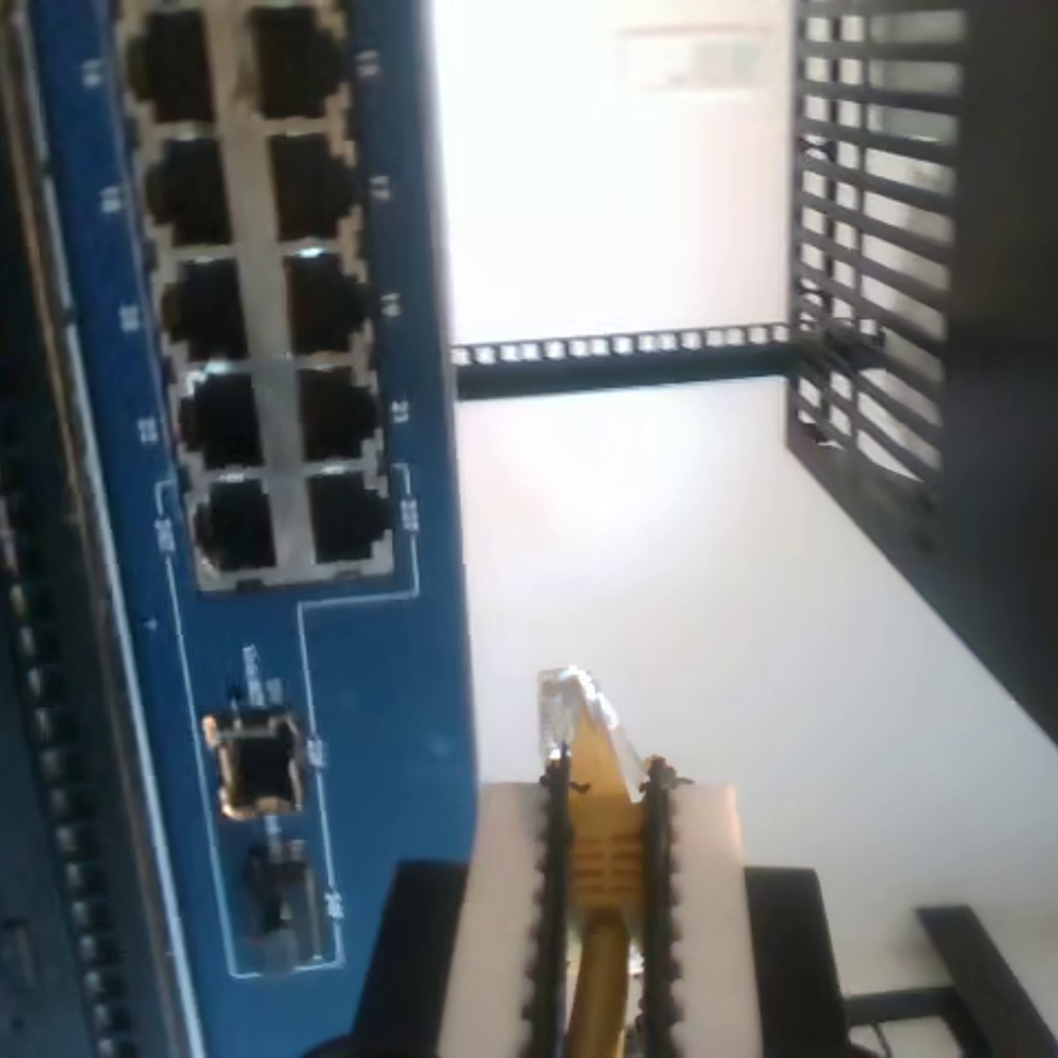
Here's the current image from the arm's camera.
Query: Can I get the width of the port @ [254, 743] in millimetres? Roughly is fine.
Result: ~11 mm
Query: distance camera the port @ [254, 743]
I need it in millimetres. Roughly is fine.
Result: ~192 mm
